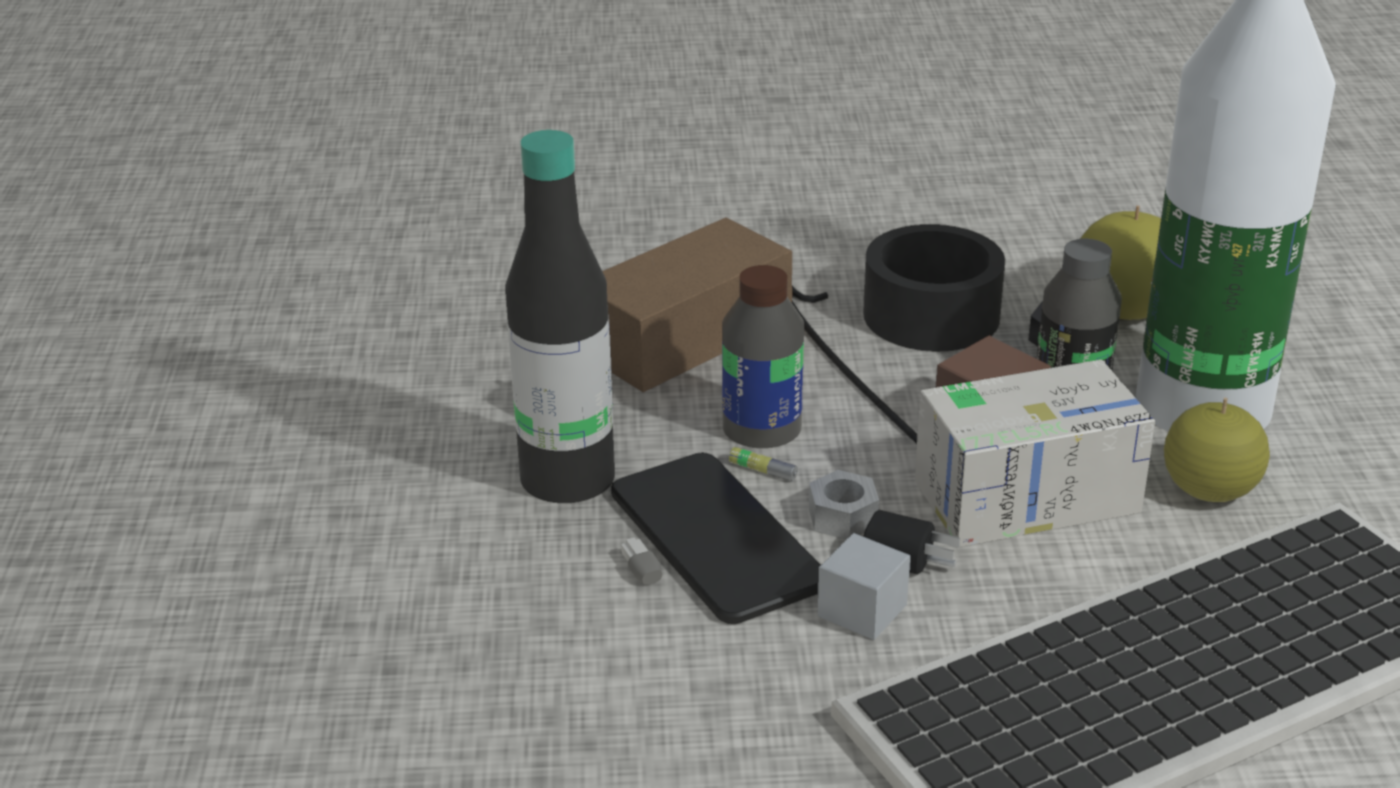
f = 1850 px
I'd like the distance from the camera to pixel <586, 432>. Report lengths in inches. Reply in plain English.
It's roughly 44.0 inches from the lens.
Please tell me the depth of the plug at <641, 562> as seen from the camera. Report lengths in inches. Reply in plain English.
42.3 inches or so.
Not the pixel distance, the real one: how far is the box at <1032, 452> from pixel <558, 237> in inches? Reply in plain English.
My estimate is 11.8 inches.
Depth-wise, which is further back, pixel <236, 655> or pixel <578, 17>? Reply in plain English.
That's pixel <578, 17>.
